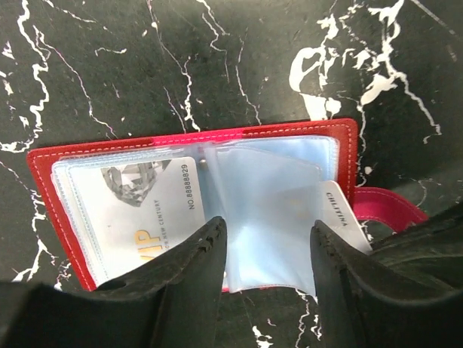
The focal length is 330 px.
Prompt: How far are the tips of the gripper jaws from the whitish VIP card at <139, 200>? Tell me briefly.
Response: About 0.064 m straight-line.

